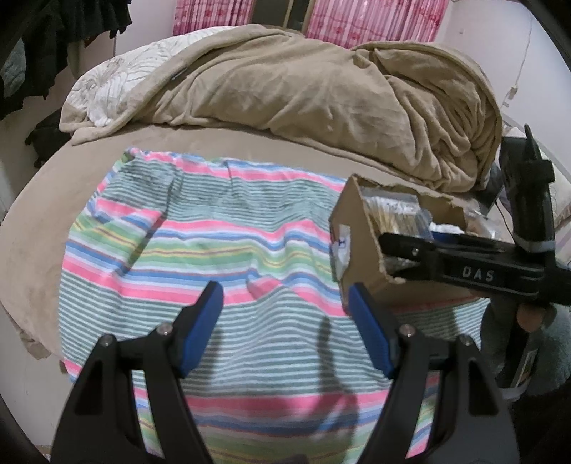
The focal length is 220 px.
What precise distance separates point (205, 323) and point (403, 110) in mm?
538

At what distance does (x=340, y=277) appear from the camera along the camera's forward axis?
20.3 centimetres

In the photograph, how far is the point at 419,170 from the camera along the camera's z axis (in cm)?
44.4

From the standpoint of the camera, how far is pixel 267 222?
0.255 metres

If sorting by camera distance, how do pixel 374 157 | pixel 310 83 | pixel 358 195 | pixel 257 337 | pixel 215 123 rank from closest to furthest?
pixel 257 337, pixel 358 195, pixel 310 83, pixel 215 123, pixel 374 157

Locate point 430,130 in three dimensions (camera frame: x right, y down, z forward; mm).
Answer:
(351, -240, 396)

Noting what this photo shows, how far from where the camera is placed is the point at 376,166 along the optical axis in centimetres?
44.0

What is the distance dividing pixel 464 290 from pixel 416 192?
0.448 feet

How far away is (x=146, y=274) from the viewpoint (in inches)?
6.70

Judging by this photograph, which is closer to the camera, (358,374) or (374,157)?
(358,374)

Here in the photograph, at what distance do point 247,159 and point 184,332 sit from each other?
31.9 centimetres

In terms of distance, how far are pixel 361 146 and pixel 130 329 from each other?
0.485 metres

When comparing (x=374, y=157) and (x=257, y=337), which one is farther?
(x=374, y=157)

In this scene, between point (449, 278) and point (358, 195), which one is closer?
point (449, 278)

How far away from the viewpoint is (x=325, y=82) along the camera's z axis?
356 millimetres

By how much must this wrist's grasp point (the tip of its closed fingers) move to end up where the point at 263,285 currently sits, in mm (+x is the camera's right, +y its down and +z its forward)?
(-16, 9, 42)

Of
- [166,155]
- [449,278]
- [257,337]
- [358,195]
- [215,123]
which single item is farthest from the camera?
[215,123]

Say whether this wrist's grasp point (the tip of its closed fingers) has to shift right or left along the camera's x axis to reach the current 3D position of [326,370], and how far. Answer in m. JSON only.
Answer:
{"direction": "right", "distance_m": 0.028}

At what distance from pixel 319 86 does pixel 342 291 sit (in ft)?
1.219

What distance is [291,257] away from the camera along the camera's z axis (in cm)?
19.9

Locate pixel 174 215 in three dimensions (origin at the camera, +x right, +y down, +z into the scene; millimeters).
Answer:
(-127, -18, 230)

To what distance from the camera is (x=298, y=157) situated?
38.7 cm

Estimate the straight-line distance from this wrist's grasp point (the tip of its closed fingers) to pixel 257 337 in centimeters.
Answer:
4.5

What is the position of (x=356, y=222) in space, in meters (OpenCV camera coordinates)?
(0.066, -0.008, 0.193)

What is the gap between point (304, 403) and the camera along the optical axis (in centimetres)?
10.2

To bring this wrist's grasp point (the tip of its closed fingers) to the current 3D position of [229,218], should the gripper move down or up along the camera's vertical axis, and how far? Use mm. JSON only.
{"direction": "up", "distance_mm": 49}

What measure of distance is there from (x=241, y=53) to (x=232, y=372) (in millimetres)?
587
